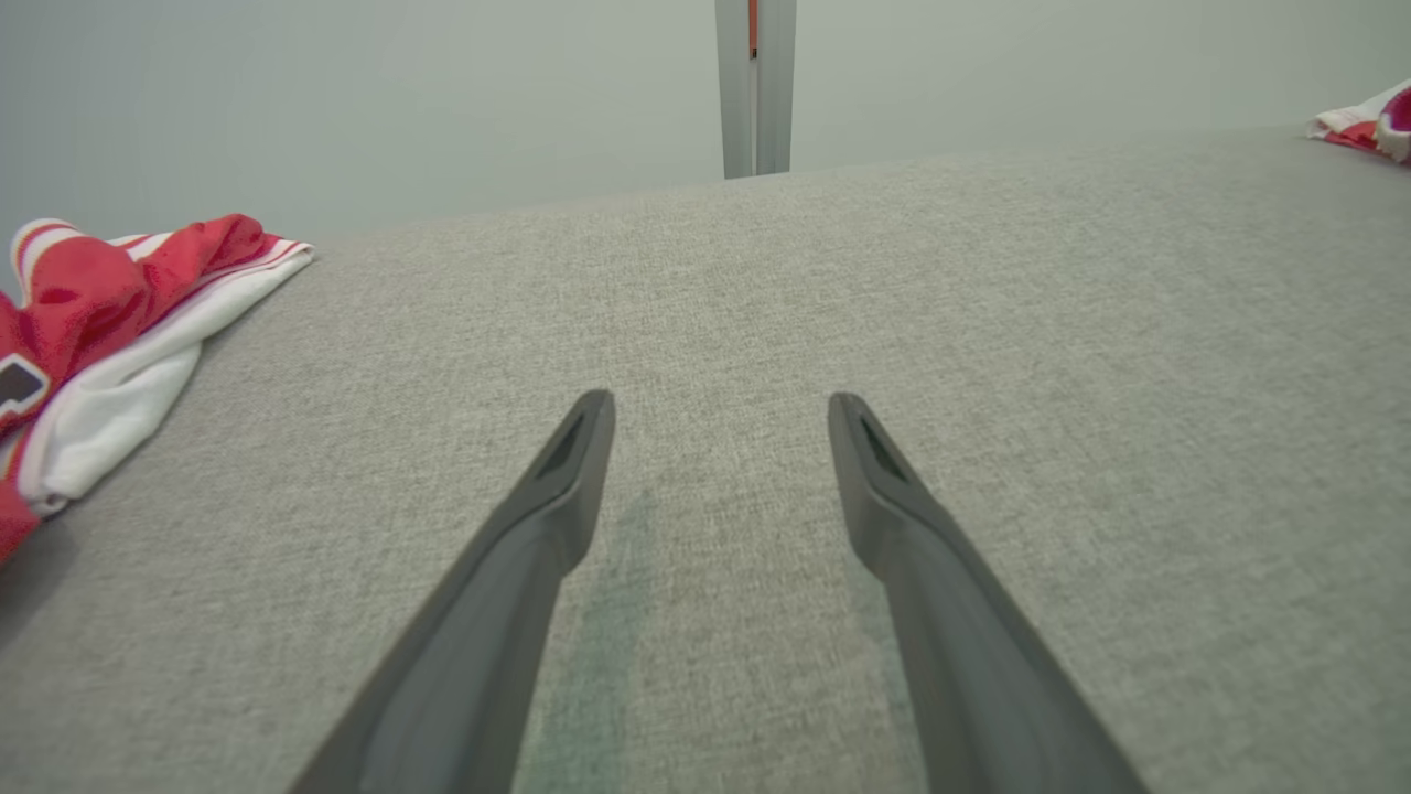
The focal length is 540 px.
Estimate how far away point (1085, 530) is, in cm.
10.7
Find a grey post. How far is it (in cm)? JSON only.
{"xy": [755, 87], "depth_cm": 55.0}
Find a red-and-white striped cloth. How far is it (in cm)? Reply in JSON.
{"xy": [104, 330], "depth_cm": 15.3}
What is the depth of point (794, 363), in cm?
15.1
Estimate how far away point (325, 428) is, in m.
0.14
